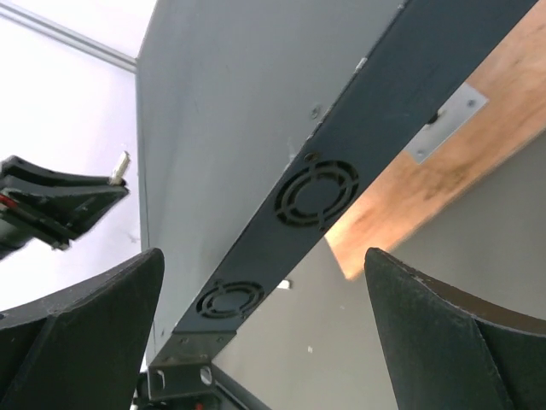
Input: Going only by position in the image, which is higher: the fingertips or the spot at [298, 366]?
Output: the fingertips
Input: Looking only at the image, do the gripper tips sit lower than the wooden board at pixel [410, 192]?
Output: yes
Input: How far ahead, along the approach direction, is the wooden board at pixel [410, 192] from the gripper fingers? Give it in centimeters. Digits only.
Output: 20.2
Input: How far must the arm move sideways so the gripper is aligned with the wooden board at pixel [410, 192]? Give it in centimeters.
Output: right by 17.7
